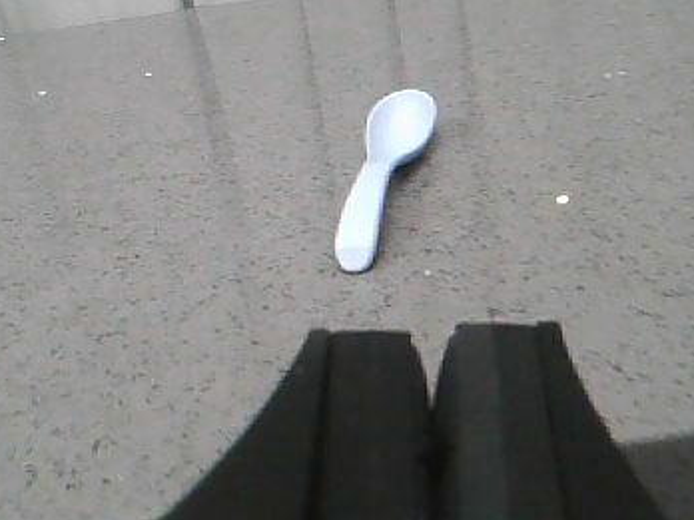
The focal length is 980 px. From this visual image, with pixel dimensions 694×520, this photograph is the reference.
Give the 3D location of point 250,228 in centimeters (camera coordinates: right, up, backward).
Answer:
(-4.4, 1.5, -46.0)

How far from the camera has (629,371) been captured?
1.044 feet

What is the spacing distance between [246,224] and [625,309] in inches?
7.45

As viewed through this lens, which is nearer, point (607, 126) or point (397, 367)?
point (397, 367)

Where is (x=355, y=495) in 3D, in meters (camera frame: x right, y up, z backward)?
(0.001, -0.020, -0.089)

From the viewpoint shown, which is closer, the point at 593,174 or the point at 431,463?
the point at 431,463

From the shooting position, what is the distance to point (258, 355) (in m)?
0.366

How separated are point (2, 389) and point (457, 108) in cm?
28.1

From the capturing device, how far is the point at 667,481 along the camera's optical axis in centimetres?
29.7

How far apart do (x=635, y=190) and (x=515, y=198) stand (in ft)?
0.172

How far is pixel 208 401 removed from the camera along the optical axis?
349 millimetres

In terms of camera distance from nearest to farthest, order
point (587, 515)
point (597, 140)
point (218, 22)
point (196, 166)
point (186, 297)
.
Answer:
1. point (587, 515)
2. point (186, 297)
3. point (597, 140)
4. point (196, 166)
5. point (218, 22)

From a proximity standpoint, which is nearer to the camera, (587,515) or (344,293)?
(587,515)

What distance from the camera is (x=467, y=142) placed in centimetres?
50.4

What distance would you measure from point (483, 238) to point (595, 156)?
89 millimetres

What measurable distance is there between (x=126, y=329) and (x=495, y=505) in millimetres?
332

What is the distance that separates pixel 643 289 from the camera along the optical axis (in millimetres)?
355

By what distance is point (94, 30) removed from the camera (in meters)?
0.856

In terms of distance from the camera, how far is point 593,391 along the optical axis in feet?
1.025

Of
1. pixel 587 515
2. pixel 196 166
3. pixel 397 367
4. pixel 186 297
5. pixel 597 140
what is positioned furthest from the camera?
pixel 196 166

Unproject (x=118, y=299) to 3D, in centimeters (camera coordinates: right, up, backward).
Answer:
(-9.3, -1.6, -42.3)

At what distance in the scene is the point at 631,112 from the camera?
0.501 metres

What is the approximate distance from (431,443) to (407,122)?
414 millimetres
